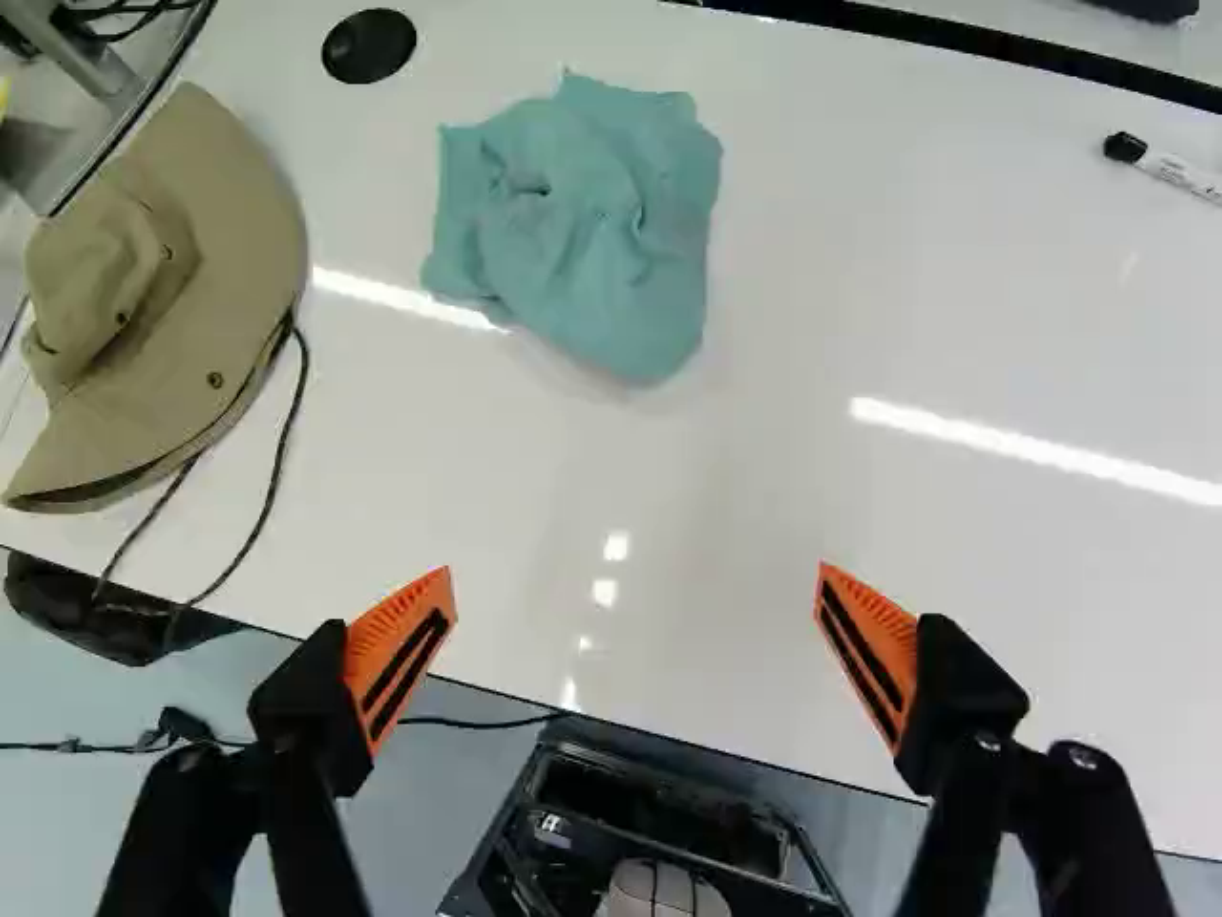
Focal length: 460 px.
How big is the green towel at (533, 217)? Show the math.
Physical size: about 21.1 cm
Endpoints: (437, 204), (706, 241)
Size in the image = sqrt((706 - 437)^2 + (241 - 204)^2) = 272 px
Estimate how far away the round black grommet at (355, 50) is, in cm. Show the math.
Physical size: about 8.7 cm
Endpoints: (324, 61), (414, 31)
Size in the image = sqrt((414 - 324)^2 + (61 - 31)^2) = 95 px
Distance = focal length * physical size / size in the image = 460 * 8.7 / 95 = 42.1 cm
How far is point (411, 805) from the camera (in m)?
1.001
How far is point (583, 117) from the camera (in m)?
0.341
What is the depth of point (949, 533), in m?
0.316
